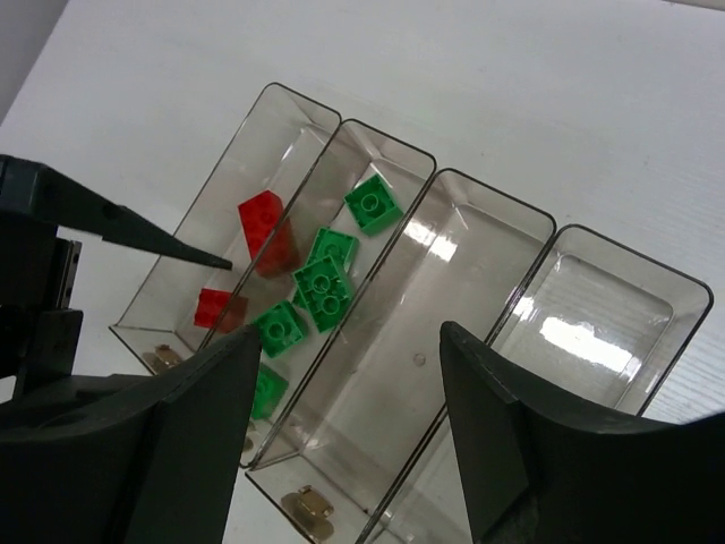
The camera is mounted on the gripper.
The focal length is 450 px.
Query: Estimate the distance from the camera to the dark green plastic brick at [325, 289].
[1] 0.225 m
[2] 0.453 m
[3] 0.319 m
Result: 3
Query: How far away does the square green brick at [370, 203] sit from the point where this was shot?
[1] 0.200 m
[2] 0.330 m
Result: 2
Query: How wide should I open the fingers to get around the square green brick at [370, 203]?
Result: 0.033 m
